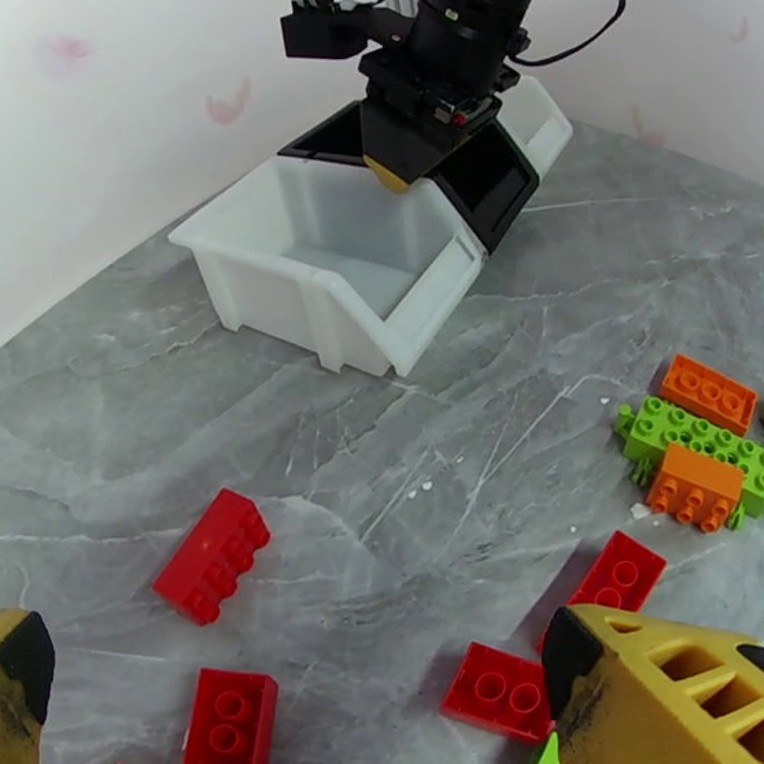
Answer false or true: in the wrist camera view, the gripper is to the left of the orange lego located at (696,487).
True.
Is the horizontal gap from the red lego located at (216,553) to the right edge bigger than half the image width?
Yes.
Suppose this photo were printed on window glass so it reads correctly from indoors. Seen from indoors, is the red lego located at (216,553) to the left or right of the orange lego located at (696,487)?
Left.
